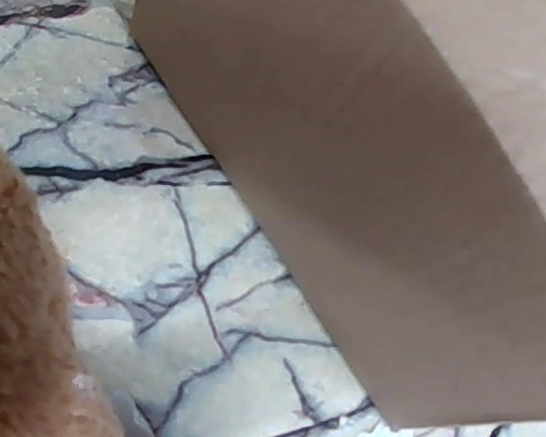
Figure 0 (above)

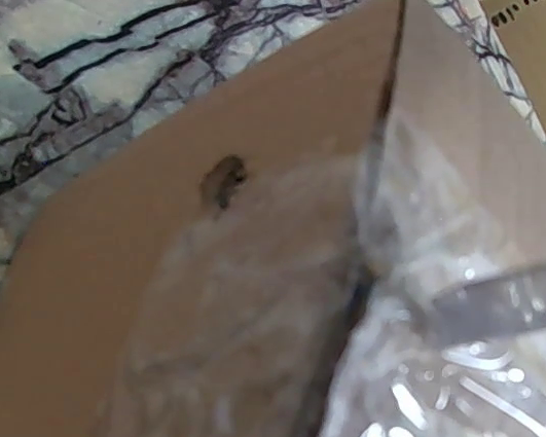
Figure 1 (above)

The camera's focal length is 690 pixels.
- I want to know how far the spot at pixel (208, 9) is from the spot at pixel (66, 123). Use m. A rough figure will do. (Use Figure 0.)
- approx. 0.10 metres
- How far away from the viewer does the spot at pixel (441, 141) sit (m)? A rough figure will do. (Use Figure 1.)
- approx. 0.10 metres
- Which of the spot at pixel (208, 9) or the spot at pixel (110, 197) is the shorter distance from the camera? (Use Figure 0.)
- the spot at pixel (208, 9)
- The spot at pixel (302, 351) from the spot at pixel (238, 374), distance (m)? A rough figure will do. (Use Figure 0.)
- approx. 0.03 metres
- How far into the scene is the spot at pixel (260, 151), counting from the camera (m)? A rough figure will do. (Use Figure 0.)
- approx. 0.27 metres
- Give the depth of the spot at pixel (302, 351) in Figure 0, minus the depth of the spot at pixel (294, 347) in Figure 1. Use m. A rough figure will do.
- 0.22 metres
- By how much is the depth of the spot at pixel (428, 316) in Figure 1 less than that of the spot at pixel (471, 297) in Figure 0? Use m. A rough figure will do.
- 0.11 metres
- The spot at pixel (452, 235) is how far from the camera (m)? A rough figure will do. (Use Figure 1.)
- approx. 0.10 metres
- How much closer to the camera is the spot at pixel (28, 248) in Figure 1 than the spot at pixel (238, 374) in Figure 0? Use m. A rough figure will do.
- 0.08 metres
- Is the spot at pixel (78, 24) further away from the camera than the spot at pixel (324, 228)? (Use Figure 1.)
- yep
